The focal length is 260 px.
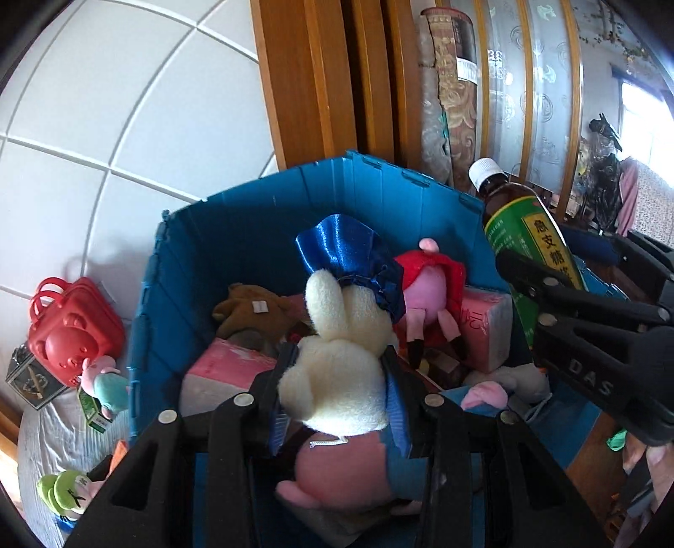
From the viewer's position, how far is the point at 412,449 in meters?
0.062

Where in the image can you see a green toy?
[63, 493]

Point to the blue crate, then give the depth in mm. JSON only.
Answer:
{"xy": [261, 236], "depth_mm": 506}

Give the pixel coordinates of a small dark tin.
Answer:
(32, 375)

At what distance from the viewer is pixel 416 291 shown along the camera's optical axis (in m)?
0.255

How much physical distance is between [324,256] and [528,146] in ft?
3.724

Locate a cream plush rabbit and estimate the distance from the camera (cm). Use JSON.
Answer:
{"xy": [341, 363], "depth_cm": 9.1}

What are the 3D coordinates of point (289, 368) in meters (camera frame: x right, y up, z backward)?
(-0.017, -0.030, -0.090)

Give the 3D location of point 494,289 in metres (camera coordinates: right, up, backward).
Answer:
(0.196, -0.005, -0.278)

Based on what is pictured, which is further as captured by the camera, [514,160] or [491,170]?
[514,160]

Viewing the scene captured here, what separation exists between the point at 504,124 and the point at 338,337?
4.137ft

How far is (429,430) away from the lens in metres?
0.067

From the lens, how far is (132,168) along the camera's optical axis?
0.436 m

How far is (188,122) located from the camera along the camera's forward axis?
0.467 metres

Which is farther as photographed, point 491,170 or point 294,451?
point 294,451

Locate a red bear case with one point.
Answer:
(72, 325)

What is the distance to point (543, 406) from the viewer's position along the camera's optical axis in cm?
19.8

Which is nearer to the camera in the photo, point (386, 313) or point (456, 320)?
point (386, 313)

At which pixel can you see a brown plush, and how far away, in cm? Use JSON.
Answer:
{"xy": [249, 308], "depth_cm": 36.6}

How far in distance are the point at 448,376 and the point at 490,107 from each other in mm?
1124

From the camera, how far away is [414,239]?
1.298ft

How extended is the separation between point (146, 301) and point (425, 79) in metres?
0.968

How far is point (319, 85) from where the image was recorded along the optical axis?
493 millimetres
